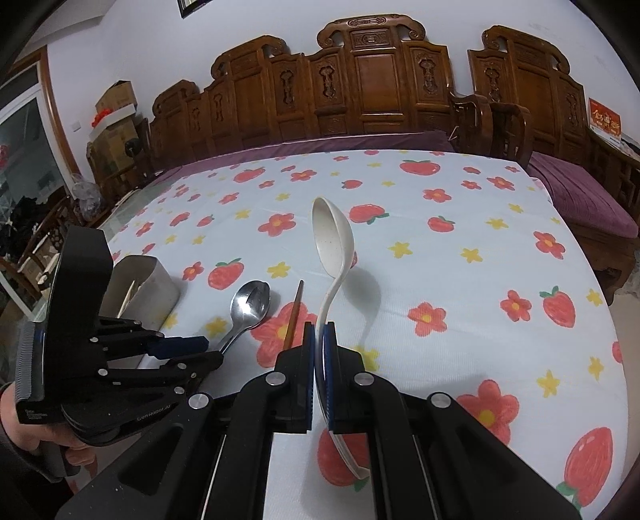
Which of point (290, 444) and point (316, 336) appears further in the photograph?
point (290, 444)

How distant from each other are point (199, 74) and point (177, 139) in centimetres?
51.4

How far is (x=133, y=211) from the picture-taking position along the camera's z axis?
64.3 cm

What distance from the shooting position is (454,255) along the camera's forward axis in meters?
0.238

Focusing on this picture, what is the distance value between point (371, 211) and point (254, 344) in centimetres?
22.7

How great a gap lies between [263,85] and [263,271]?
4.239ft

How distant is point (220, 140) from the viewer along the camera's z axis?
1307 millimetres

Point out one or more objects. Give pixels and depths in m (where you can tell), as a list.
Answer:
- steel container [160,288]: 0.243 m
- carved wooden bench [360,92]: 0.929 m
- spoon [250,304]: 0.219 m
- cream ladle [334,244]
- chopstick [294,316]: 0.224 m
- purple cushion [580,192]

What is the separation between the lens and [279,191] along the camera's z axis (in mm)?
430

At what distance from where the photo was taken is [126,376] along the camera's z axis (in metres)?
0.109

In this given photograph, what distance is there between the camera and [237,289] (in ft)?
0.876

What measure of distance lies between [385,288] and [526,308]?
14.7cm

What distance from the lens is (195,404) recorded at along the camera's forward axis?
63mm

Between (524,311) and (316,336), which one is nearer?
(316,336)

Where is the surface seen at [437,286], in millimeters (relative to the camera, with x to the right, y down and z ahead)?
(113, 16, 215)

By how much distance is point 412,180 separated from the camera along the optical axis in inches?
14.76

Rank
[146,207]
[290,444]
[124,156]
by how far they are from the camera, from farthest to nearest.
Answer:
[124,156] → [146,207] → [290,444]

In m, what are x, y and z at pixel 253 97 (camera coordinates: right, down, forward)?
(-0.363, -0.970, 1.099)
